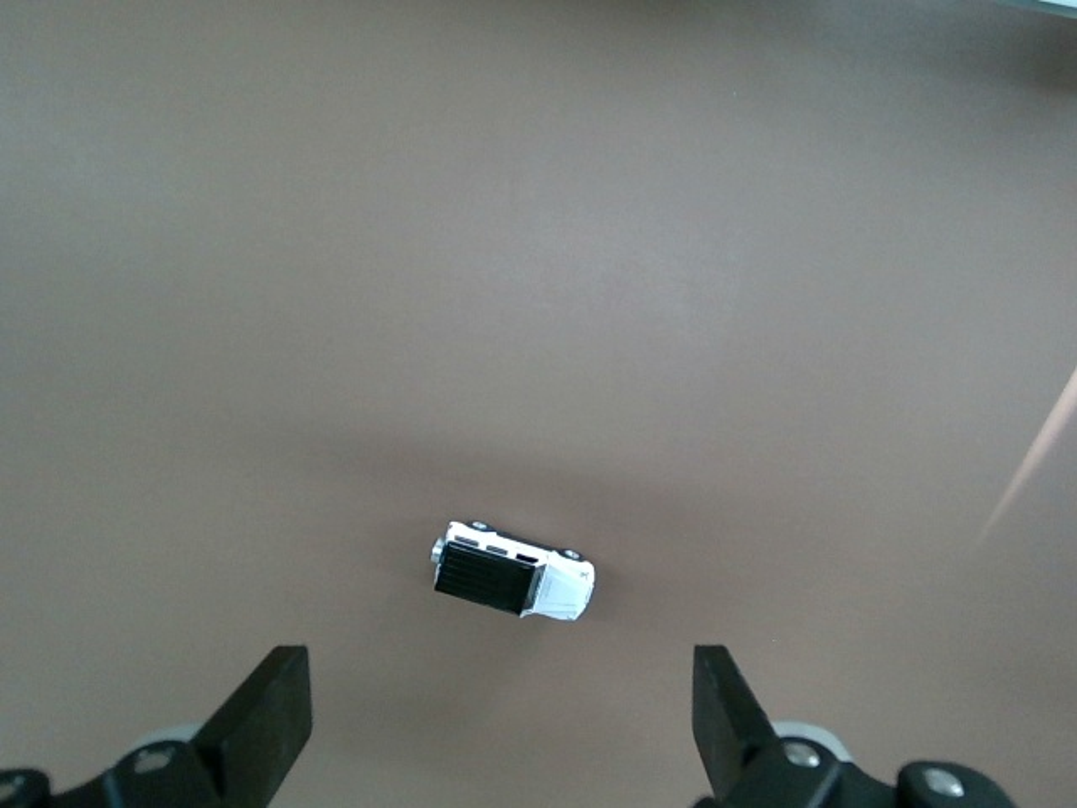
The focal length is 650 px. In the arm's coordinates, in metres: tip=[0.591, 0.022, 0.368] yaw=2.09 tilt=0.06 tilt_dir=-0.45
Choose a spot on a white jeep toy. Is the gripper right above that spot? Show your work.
White jeep toy: at (514, 576)
Spot straight below the gripper: (554, 430)
Error right in the image ~ -0.031 m
Error up in the image ~ -0.107 m
Image right, in the arm's axes = (cos(yaw), sin(yaw)) = (cos(2.09), sin(2.09)) = (-0.496, 0.868)
Image up, in the arm's axes = (-sin(yaw), cos(yaw)) = (-0.868, -0.496)
Move = error right * image right + error up * image up = -0.031 * (-0.496, 0.868) + (-0.107) * (-0.868, -0.496) = (0.108, 0.026) m
Target = tip + move = (0.591, 0.022) + (0.108, 0.026) = (0.699, 0.048) m
Length of the move = sqrt(0.108**2 + 0.026**2) = 0.111 m
Lined up (within 0.02 m)? 0.111 >= 0.02, so no
